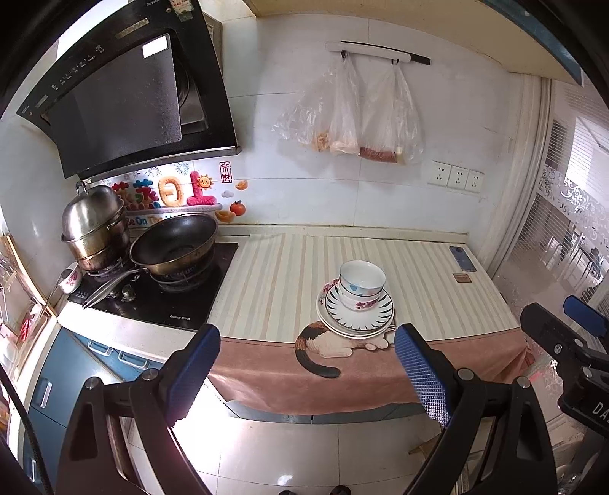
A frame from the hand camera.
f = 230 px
(1) What distance separates the surface at (304, 108) from the camera? Round it. Spell it out.
Solution: fifty-five centimetres
(2) Is it more than 50 centimetres from the camera to the surface at (204, 442)?
Solution: yes
(3) What distance is the surface at (294, 391) from the camera at? Round it. Spell it out.
Solution: forty-nine centimetres
(4) Would you say the surface at (312, 249) sits under 110 centimetres away from the camera?
Solution: yes
(5) Nearer to camera: the surface at (161, 266), or the surface at (158, 355)?
Solution: the surface at (158, 355)
(6) Estimate how far from the lens the surface at (294, 134) is. Round it. Spell it out.
Solution: sixty centimetres
(7) How far do you reckon the surface at (304, 108) is from the surface at (294, 134)? Round it. Spell it out.
Solution: eight centimetres
